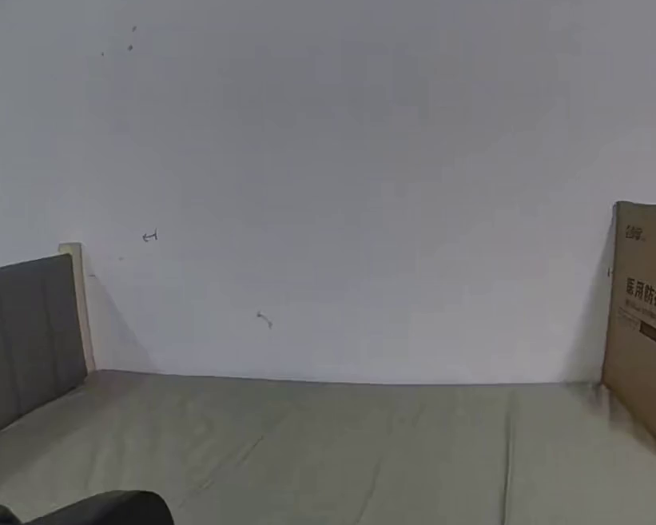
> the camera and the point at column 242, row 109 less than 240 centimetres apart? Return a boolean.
True
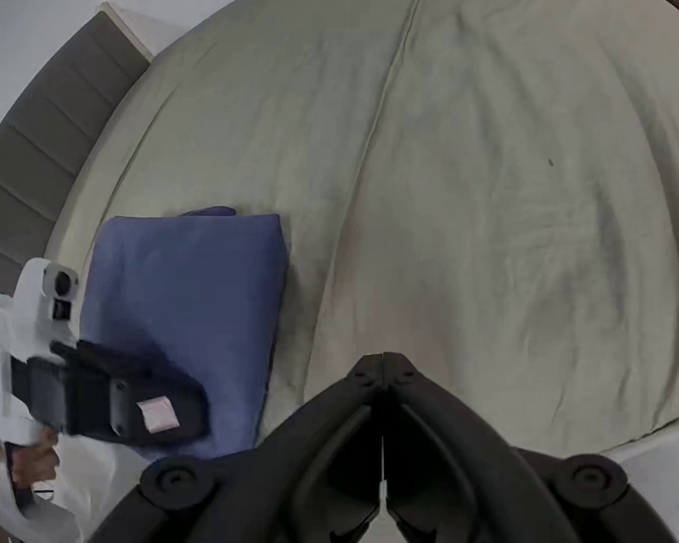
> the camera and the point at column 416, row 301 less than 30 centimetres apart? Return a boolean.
True
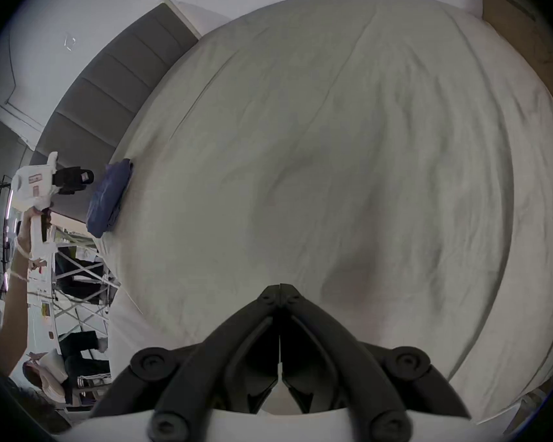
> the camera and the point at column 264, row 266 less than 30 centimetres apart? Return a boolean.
True
